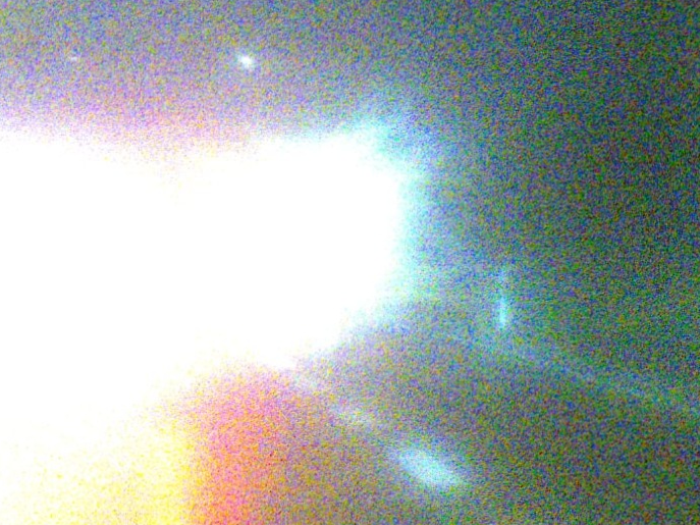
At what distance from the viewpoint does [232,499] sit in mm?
28484

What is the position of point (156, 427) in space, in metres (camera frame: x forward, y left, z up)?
(28.41, 1.58, -1.33)

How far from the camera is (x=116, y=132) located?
93.4ft

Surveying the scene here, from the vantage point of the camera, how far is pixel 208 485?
93.4 feet

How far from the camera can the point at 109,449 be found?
2841 centimetres

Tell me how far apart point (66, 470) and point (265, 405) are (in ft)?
5.66

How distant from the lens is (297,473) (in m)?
28.6

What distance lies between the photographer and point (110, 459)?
28376mm

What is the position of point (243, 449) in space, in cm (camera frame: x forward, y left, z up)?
(2851, 87, -152)

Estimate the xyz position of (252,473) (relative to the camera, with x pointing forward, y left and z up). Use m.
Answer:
(28.48, 0.80, -1.71)

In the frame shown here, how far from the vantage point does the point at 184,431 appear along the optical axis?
2839 cm

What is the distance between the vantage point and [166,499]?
2840cm

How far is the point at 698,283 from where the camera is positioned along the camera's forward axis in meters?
60.4
